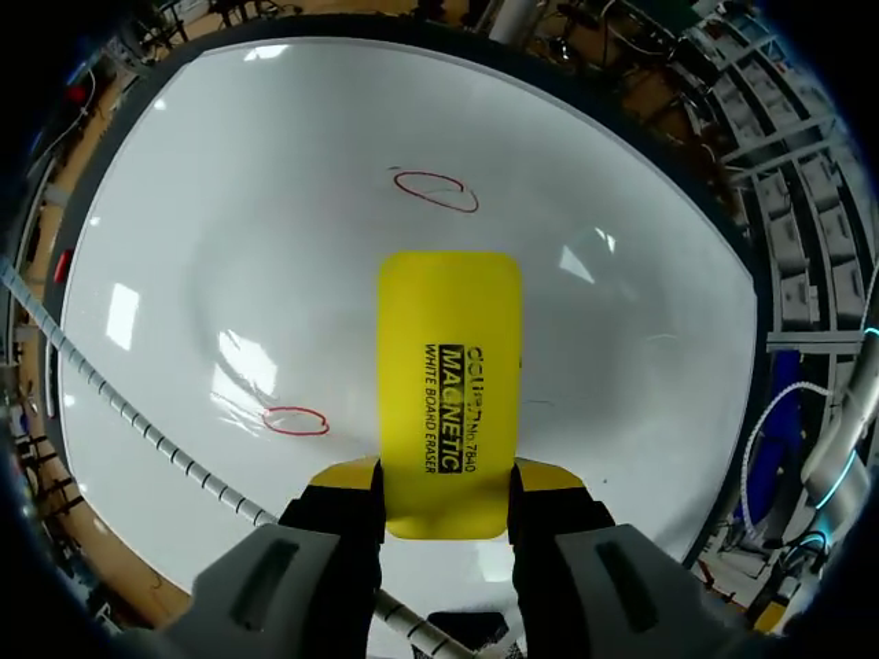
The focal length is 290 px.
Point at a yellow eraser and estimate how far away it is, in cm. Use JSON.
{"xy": [449, 305], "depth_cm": 8.5}
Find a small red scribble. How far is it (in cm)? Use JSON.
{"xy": [422, 177], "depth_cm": 16.3}
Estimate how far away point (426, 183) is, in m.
0.16
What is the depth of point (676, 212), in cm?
20.9
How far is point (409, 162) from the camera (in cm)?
16.2
